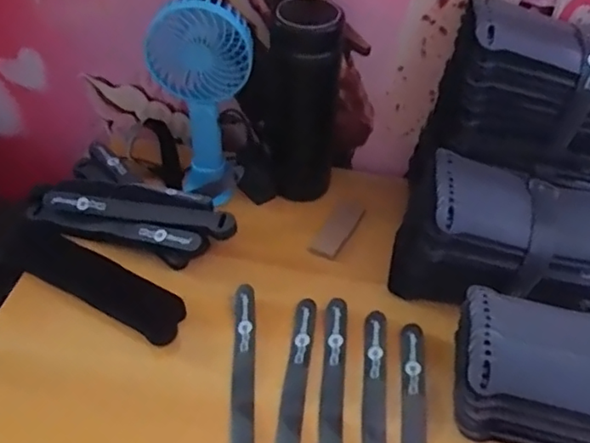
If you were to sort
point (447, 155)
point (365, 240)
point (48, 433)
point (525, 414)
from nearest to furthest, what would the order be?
point (525, 414)
point (48, 433)
point (447, 155)
point (365, 240)

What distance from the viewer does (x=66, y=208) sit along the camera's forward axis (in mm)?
604

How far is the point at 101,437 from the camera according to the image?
0.487 m

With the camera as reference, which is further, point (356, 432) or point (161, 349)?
point (161, 349)

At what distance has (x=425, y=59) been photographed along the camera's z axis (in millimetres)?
609

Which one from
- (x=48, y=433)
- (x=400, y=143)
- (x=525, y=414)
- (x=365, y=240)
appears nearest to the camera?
(x=525, y=414)

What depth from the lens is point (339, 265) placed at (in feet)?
1.947

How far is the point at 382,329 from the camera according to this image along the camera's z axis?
1.765 ft

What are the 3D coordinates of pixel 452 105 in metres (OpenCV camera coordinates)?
(0.150, -0.111, 0.560)

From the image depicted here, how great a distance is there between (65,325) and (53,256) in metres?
0.119

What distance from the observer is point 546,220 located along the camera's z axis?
514 millimetres

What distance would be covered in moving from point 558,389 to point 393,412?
0.419ft

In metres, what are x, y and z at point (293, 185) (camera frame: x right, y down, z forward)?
(-0.002, -0.040, 0.647)

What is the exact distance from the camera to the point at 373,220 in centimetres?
64.4

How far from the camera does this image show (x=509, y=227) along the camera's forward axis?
50.4 cm

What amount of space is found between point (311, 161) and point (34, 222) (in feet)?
1.006

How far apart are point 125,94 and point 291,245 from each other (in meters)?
0.286

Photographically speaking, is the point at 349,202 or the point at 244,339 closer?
the point at 244,339

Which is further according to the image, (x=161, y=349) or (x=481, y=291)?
(x=161, y=349)

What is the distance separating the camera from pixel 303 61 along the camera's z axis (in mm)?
548

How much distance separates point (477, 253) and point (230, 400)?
0.793ft

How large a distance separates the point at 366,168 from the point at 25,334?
0.417 metres

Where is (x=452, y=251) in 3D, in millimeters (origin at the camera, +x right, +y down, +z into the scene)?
(135, 25, 509)
